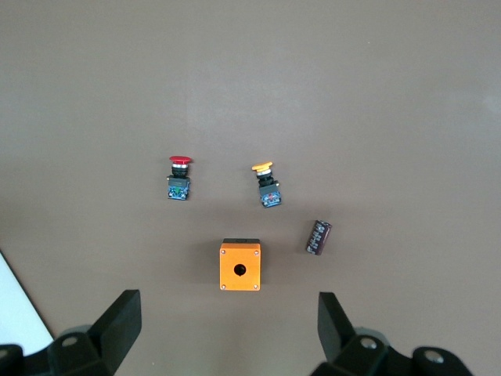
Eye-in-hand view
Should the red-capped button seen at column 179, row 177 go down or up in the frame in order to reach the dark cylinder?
down
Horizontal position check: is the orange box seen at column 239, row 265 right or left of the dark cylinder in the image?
left
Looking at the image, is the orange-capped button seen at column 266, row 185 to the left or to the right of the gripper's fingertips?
right
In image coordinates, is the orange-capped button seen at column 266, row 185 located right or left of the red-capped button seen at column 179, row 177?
right
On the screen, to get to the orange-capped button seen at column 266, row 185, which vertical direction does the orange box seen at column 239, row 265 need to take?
up
